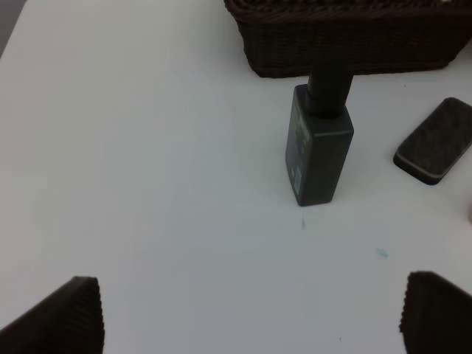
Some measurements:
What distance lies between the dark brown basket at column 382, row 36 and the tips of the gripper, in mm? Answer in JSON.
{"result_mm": 412}

